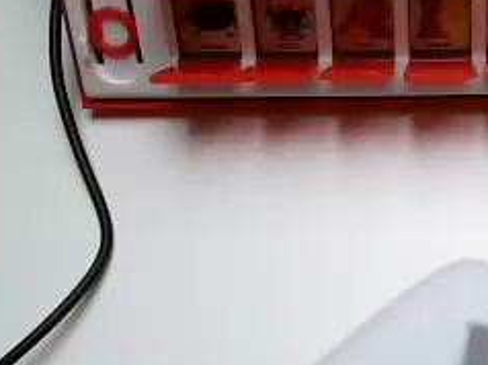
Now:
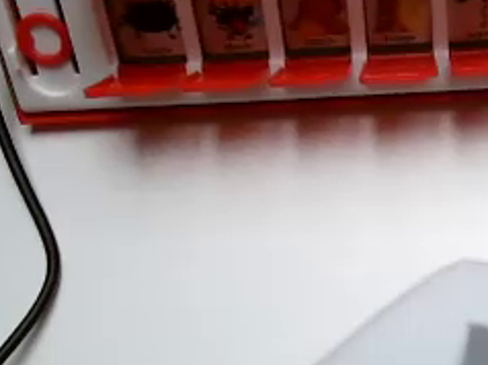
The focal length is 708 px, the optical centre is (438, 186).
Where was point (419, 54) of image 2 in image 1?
[458, 59]
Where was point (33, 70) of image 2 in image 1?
[100, 59]
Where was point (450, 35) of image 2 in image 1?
[487, 43]
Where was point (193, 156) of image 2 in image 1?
[241, 147]
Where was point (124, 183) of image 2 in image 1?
[175, 169]
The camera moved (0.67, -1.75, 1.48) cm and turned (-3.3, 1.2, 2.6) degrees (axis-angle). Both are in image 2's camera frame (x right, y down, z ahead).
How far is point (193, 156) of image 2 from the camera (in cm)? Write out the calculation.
In image 1: (241, 147)
Lens distortion: small
Without the rotation = (241, 147) rotated by (3.3, -1.2, -2.6) degrees = (221, 115)
Parallax in y = 115 − 156 = -41 px
Pixels from centre = 115 − 186 = -71 px
Depth = (focal length × move down − pixels from centre × move ahead) / parallax = (708 × (-1.75) − (-71) × 1.48) / (-41) = (-1239 − (-105.08)) / (-41) = -1133.92 / (-41) = 27.7 cm
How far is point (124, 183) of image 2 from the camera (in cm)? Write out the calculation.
In image 1: (175, 169)
Lens distortion: small
Without the rotation = (175, 169) rotated by (3.3, -1.2, -2.6) degrees = (156, 140)
Parallax in y = 140 − 183 = -43 px
Pixels from centre = 140 − 186 = -46 px
Depth = (focal length × move down − pixels from centre × move ahead) / parallax = (708 × (-1.75) − (-46) × 1.48) / (-43) = (-1239 − (-68.08)) / (-43) = -1170.92 / (-43) = 27.2 cm
